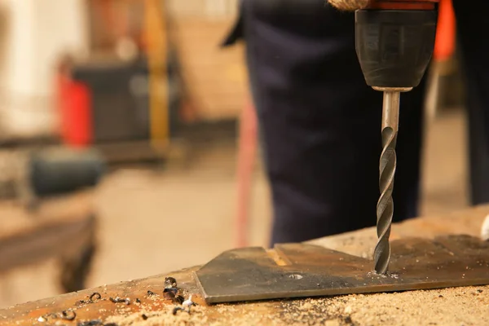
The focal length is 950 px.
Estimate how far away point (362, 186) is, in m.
0.693
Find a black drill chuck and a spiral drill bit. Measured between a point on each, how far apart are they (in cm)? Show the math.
Black drill chuck: pixel (394, 46), depth: about 50.7 cm
Spiral drill bit: pixel (387, 175), depth: about 52.8 cm
Gap in the image plane: about 6.9 cm
Depth gap = 52.8 - 50.7 = 2.1 cm
Distance = sqrt(gap in the image plane^2 + depth gap^2) = sqrt(6.9^2 + 2.1^2) = 7.2 cm
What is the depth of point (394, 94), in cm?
51.7
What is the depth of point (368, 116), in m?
0.683
